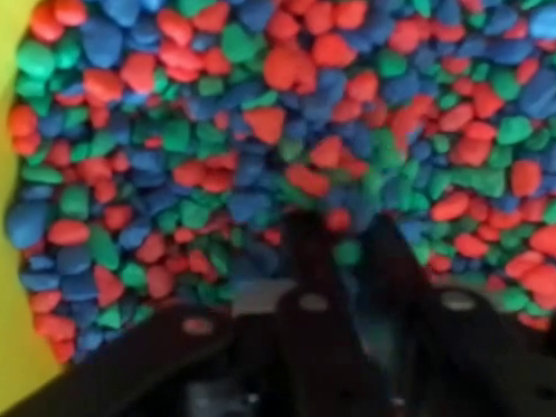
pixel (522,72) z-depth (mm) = 163
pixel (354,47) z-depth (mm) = 152
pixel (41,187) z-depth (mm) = 164
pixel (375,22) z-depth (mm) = 151
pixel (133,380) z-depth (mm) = 105
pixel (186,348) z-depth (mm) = 113
